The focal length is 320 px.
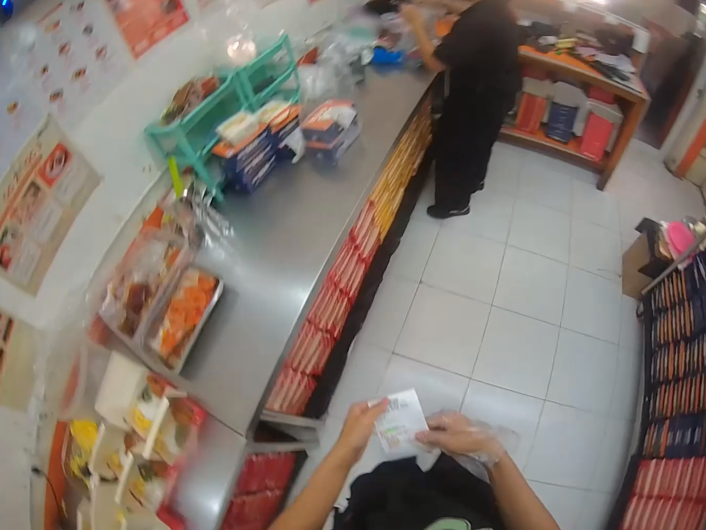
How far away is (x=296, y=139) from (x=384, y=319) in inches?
37.11

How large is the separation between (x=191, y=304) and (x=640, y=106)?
2434 mm

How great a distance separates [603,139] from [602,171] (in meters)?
0.252

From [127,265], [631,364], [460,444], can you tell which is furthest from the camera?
[631,364]

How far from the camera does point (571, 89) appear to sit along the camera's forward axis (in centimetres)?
161.7

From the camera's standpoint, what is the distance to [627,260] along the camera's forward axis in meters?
1.401

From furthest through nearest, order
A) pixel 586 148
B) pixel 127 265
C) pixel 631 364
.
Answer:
pixel 586 148 → pixel 631 364 → pixel 127 265

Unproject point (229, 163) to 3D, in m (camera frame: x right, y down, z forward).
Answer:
(-0.419, -0.343, 0.984)

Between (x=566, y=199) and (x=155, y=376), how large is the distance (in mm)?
2307

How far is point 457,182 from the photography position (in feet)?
5.775

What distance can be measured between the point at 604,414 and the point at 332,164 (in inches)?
64.91

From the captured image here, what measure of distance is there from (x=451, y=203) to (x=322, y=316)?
1.054 metres

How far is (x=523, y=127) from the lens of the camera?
5.946ft

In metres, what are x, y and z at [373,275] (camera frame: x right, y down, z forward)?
(0.097, 0.051, 1.497)

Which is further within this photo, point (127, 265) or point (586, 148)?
point (586, 148)

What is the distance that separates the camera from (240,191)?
3.271ft

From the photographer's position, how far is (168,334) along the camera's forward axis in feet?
2.555

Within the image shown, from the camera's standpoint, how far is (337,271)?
3.968ft

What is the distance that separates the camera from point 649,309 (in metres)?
1.145

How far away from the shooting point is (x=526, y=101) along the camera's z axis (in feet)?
5.470

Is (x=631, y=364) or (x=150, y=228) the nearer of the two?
(x=150, y=228)

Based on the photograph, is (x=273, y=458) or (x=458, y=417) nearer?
(x=458, y=417)

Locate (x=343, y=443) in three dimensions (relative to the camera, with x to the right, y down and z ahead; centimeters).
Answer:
(-1.9, 25.1, 40.2)
